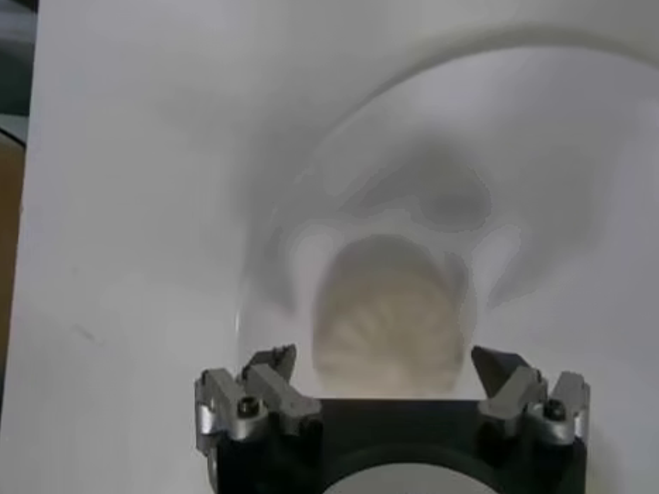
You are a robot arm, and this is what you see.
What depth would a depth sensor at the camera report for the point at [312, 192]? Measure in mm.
About 243 mm.
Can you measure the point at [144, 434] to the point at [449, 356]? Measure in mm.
About 181 mm.
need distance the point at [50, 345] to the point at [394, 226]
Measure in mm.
About 210 mm.
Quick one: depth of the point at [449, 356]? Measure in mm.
About 228 mm.
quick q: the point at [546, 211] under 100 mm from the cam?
Nope.
